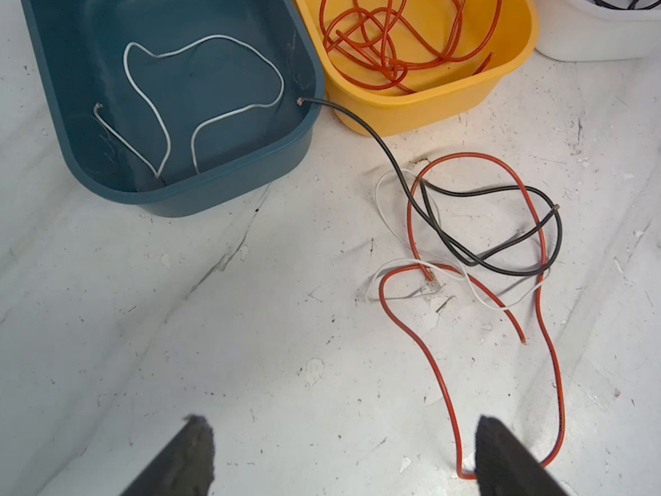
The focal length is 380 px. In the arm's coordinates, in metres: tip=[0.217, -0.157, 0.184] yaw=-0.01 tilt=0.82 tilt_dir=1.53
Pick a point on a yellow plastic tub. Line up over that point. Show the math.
Yellow plastic tub: at (449, 90)
Going straight down, the gripper lands at: (335, 402)
Error right in the picture ≈ 0.072 m
Error up in the picture ≈ 0.181 m
Picture right, in the arm's axes = (cos(yaw), sin(yaw)) = (cos(-0.01), sin(-0.01)) = (1.000, -0.010)
Picture up, in the arm's axes = (-sin(yaw), cos(yaw)) = (0.010, 1.000)
Move = error right · picture right + error up · picture up = 0.072 · (1.000, -0.010) + 0.181 · (0.010, 1.000) = (0.074, 0.180) m
New position = tip + move = (0.217, -0.157) + (0.074, 0.180) = (0.291, 0.023) m
Distance to move = √(0.074² + 0.180²) = 0.195 m
Lined up before the move (within 0.02 m)? 0.195 ≥ 0.02, so no
